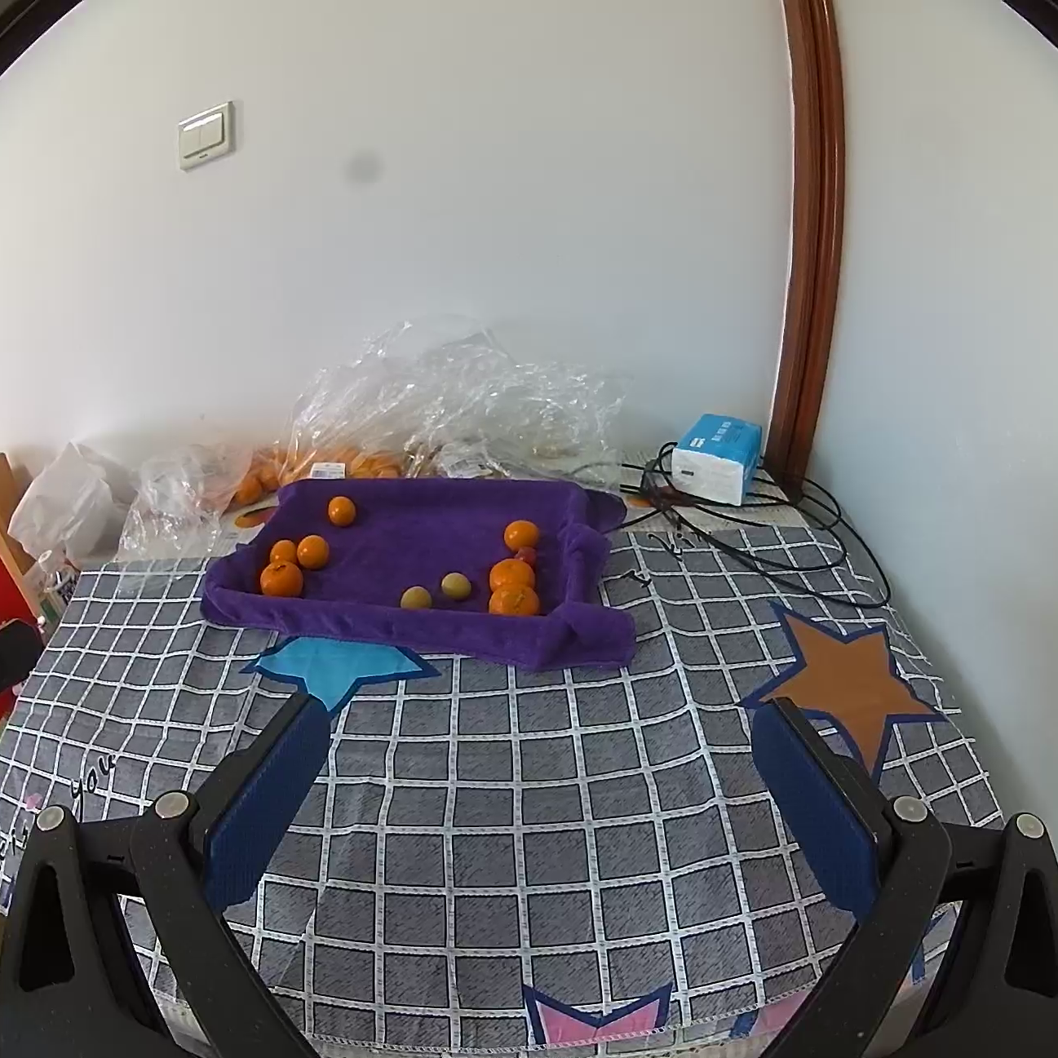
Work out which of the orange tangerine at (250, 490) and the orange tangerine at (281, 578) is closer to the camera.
The nearer one is the orange tangerine at (281, 578).
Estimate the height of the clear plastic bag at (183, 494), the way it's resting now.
It's 77 mm tall.
